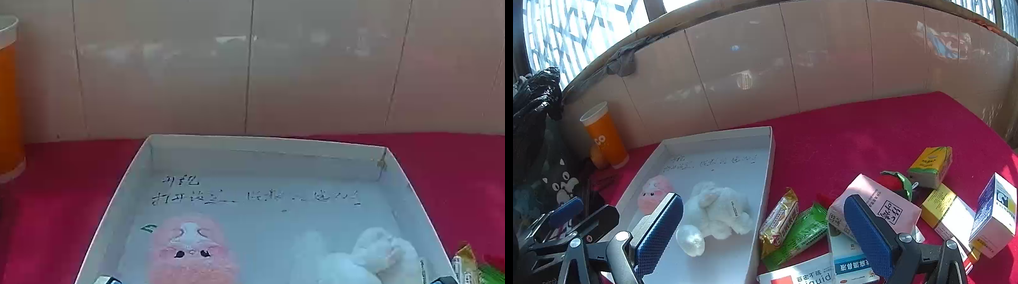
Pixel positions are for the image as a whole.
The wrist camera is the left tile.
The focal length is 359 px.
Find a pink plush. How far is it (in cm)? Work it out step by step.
Location: (192, 263)
Opposite edges: (148, 279), (230, 256)
Size in pixels = √((230 − 148)² + (279 − 256)²) = 85 px
Physical size ≈ 5.6 cm
Depth = focal length × physical size ÷ size in pixels = 359 × 5.6 ÷ 85 = 23.7 cm
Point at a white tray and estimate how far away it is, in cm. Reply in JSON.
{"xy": [264, 152], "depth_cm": 36.2}
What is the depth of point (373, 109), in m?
0.466
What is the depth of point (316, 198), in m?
0.348
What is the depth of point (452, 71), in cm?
45.7
